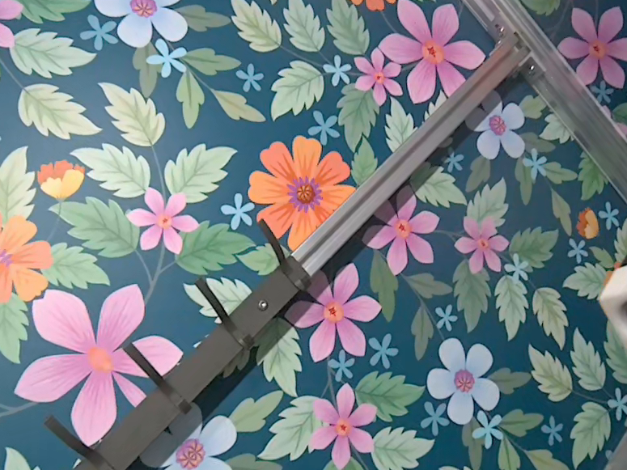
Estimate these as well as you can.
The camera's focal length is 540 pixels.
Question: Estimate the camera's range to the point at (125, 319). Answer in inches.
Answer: It's roughly 20.5 in from the lens.

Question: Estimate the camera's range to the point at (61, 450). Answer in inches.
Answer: It's roughly 19.0 in from the lens.

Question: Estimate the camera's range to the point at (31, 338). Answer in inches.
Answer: It's roughly 19.6 in from the lens.

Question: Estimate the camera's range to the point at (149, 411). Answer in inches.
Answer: It's roughly 18.7 in from the lens.

